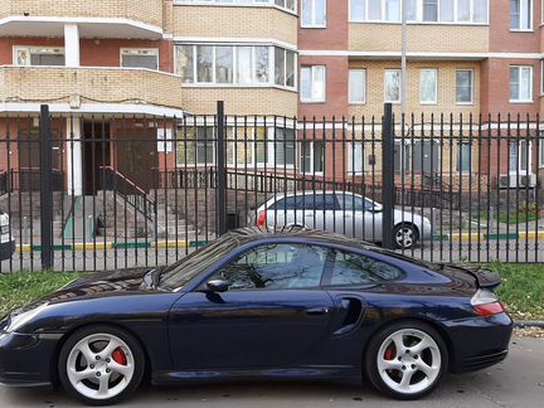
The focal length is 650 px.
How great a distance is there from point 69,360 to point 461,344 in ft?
10.1

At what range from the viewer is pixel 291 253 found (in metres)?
5.37

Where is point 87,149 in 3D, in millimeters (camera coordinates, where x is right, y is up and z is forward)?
(-6938, 2058, 24206)

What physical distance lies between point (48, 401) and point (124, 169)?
18.3 metres

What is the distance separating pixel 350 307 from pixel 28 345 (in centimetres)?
251

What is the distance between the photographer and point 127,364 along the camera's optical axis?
4.99m

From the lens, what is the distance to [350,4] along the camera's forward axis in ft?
92.8

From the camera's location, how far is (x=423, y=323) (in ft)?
17.1

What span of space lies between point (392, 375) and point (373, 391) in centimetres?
26

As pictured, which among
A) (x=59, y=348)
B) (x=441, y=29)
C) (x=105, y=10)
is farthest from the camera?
(x=441, y=29)

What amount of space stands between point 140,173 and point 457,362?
62.0 ft

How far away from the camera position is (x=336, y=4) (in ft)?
91.4

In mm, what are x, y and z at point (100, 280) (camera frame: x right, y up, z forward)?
(-1581, -701, 5912)

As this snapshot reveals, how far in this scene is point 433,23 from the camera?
1121 inches

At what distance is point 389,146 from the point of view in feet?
33.7

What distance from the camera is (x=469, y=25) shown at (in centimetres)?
2881

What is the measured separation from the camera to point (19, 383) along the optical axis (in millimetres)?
4942

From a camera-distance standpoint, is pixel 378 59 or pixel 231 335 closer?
pixel 231 335

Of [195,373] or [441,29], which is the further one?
[441,29]

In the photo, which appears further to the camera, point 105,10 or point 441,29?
point 441,29

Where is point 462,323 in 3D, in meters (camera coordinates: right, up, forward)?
(1.51, -0.94, 5.23)

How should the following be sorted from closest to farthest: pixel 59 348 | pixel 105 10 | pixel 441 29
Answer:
pixel 59 348 < pixel 105 10 < pixel 441 29

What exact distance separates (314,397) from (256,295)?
3.13 ft
